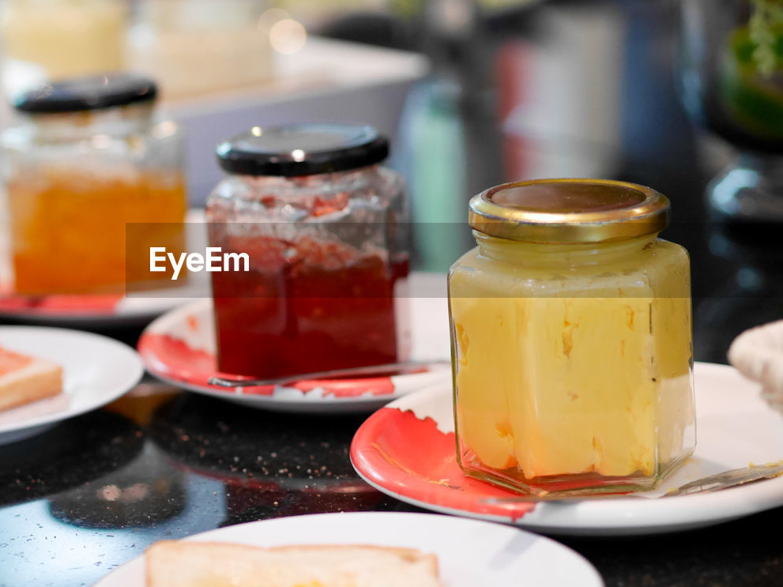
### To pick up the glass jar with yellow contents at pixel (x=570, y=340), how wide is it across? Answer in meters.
0.073 m

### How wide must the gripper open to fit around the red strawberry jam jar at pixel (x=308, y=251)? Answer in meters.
0.072 m

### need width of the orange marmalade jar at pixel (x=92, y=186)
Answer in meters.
0.082 m

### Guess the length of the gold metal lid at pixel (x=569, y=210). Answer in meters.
0.061 m

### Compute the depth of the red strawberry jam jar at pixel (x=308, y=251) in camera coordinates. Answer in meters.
0.678 m

